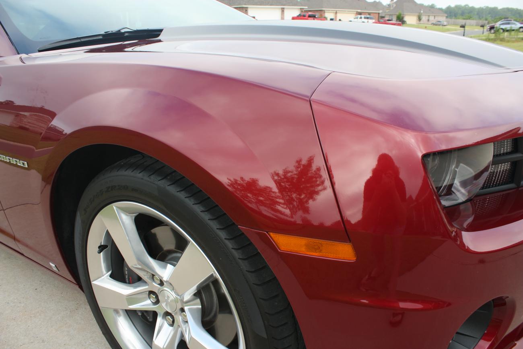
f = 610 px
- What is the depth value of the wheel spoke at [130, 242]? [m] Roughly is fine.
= 1.7
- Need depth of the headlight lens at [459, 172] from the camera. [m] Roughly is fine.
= 1.3
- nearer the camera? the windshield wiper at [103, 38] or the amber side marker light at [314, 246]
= amber side marker light
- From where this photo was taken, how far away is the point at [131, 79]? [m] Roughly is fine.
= 1.6
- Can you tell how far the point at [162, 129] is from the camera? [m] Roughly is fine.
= 1.4
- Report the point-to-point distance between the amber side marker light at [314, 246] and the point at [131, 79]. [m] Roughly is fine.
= 0.6
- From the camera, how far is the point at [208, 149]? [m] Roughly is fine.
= 1.4
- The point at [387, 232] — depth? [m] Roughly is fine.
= 1.3
